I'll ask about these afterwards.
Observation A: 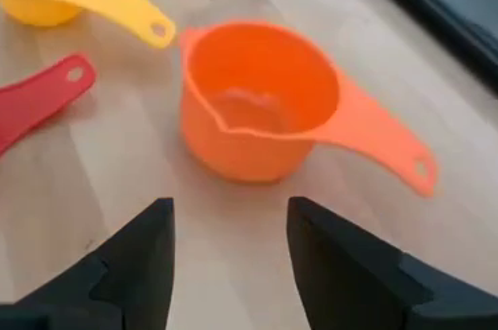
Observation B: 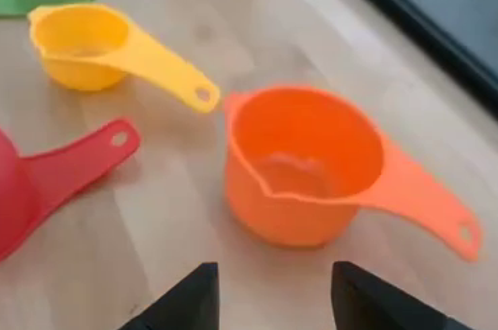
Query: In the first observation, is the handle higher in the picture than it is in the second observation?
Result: Yes
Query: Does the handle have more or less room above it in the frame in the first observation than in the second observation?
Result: Less
